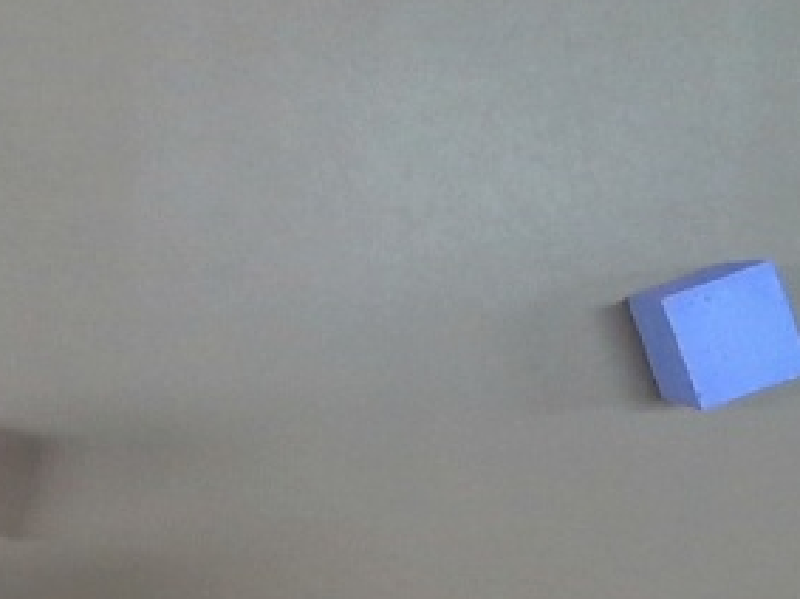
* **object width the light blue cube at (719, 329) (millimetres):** 73
